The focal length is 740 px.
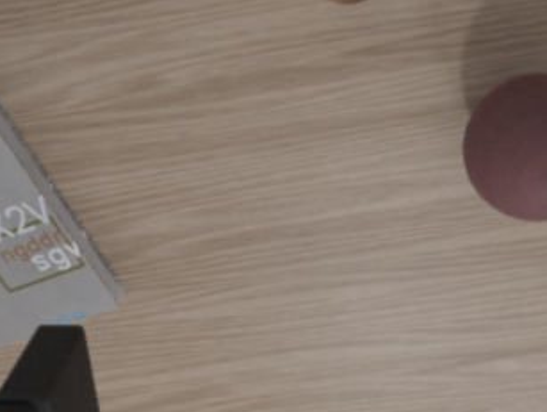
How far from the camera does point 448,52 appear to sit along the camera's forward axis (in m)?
0.292

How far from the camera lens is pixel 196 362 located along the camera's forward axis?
38.5 cm

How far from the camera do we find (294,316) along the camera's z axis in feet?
1.192

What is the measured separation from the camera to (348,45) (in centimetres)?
29.6

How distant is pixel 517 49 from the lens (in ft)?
0.943

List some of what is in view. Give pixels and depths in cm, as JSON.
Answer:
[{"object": "ball", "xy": [538, 147], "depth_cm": 24.9}]

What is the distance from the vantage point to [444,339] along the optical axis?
0.360m

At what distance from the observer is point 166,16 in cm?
30.0
